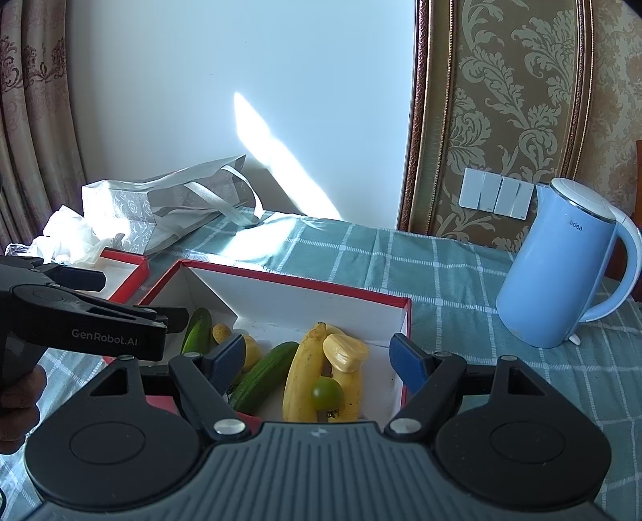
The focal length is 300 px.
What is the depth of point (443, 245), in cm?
57.8
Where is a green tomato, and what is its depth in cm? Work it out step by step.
Location: (327, 393)
Opposite edges: (311, 393), (344, 396)
Size in the image = √((344 - 311)² + (396 - 393)²) = 33 px
True size ≈ 3.1 cm
Depth = focal length · true size / size in the image = 300 · 3.1 / 33 = 28.2 cm
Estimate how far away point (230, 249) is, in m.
0.559
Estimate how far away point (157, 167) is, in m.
0.868
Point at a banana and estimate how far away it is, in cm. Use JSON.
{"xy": [305, 373], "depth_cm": 30.5}
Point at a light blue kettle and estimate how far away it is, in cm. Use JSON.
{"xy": [562, 273], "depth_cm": 30.6}
